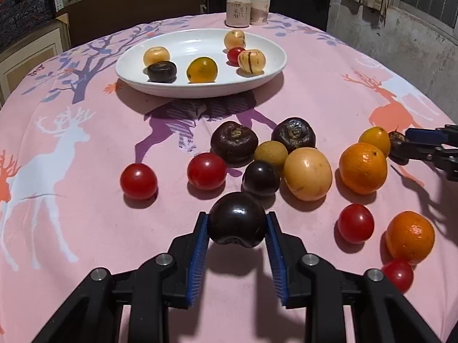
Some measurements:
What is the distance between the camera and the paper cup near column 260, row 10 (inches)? That's 19.4 in.
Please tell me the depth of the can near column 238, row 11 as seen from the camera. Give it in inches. Approximately 18.4 in.
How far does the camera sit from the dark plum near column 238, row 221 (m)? It's 0.107 m away.
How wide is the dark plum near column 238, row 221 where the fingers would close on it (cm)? Around 3.1 cm across.
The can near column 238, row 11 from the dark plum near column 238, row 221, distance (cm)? It's about 55.8 cm.
